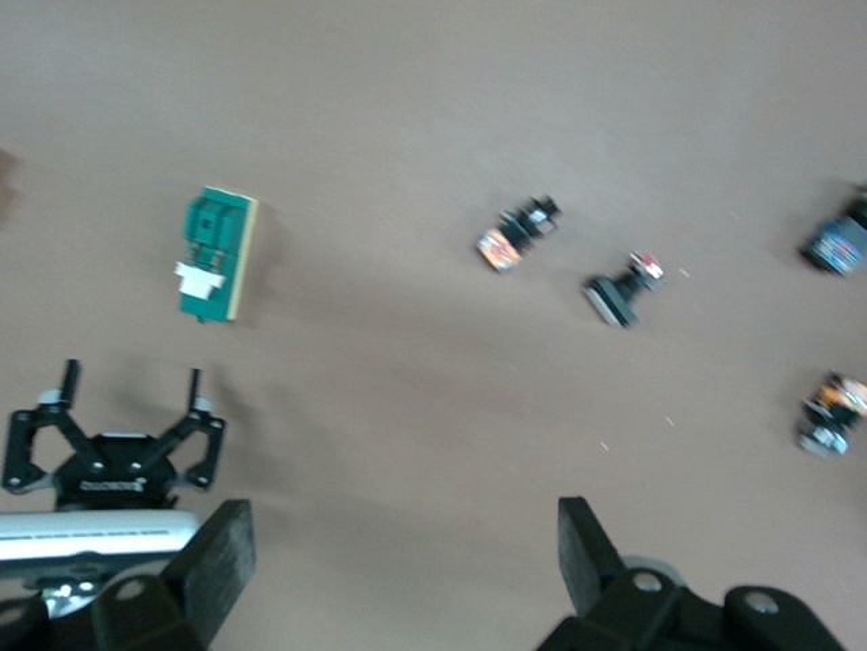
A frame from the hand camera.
Operator: How wide is the narrow green rectangular load switch, for grasping purposes?
Robot: 0.051 meters
Operator: Estimate the actual length of the narrow green rectangular load switch.
Robot: 0.125 meters
